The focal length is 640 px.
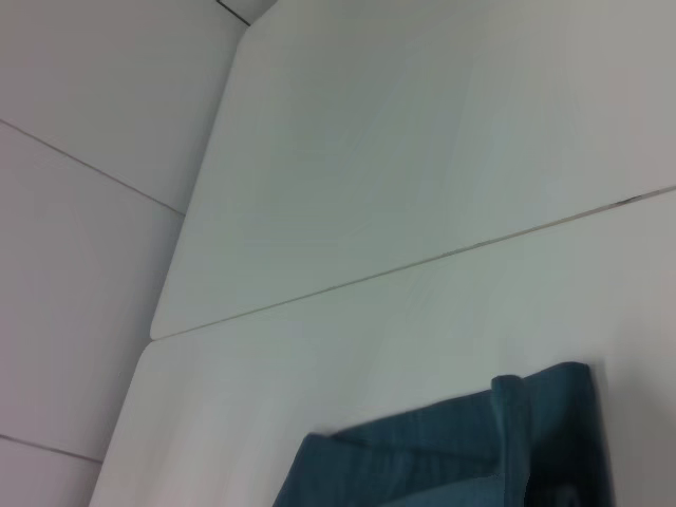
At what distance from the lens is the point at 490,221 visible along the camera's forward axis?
1.571 ft

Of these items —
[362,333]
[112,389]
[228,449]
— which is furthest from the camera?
[112,389]

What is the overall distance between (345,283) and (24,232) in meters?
0.502

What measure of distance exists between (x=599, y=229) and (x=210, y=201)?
2.088 feet

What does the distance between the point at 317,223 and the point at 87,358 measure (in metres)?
0.417

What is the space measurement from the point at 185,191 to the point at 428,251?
598 millimetres

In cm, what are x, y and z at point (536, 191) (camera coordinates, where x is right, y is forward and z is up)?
(13.6, 45.7, 4.6)

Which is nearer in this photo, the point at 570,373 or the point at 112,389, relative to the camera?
the point at 570,373

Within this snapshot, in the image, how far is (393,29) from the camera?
72.7 cm

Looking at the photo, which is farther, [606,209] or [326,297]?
[326,297]

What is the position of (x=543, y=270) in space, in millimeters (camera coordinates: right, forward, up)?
(131, 422, -10)

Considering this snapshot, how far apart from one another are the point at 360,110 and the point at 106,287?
0.456 metres

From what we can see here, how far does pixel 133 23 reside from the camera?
1.003 metres

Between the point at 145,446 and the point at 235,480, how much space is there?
0.706 feet

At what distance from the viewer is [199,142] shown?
1046mm

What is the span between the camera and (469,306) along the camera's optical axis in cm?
45.8

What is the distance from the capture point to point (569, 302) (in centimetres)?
39.6

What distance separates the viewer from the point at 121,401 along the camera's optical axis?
2.940 ft

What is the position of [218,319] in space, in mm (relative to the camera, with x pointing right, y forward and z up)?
(-148, 749, -74)

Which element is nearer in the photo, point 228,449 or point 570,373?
point 570,373

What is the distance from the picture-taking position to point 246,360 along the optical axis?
0.662 m

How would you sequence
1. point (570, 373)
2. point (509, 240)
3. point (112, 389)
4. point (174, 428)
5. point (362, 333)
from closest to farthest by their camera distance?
point (570, 373)
point (509, 240)
point (362, 333)
point (174, 428)
point (112, 389)

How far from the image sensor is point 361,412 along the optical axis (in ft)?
1.624
